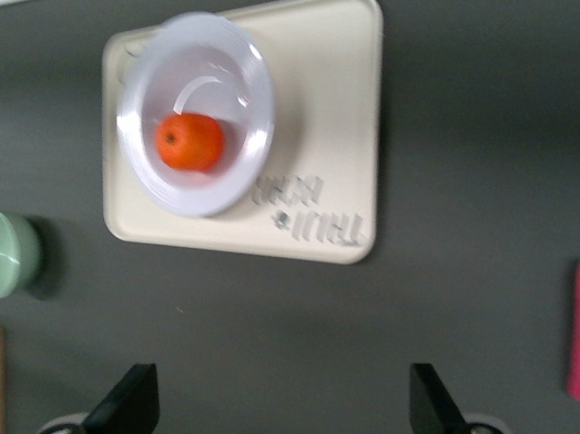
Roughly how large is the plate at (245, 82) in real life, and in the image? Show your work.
True size ≈ 22.7 cm
Edge pixels: (166, 209), (227, 20)
Apparent size = √((227 - 166)² + (209 - 20)²) = 199 px
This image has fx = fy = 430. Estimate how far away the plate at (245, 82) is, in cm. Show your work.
Depth = focal length × true size / apparent size = 430 × 22.7 / 199 = 49.1 cm
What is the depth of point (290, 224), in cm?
46.8
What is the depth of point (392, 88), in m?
0.41
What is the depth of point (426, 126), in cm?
39.7
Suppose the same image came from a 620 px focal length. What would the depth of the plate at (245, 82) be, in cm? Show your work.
Depth = focal length × true size / apparent size = 620 × 22.7 / 199 = 70.7 cm
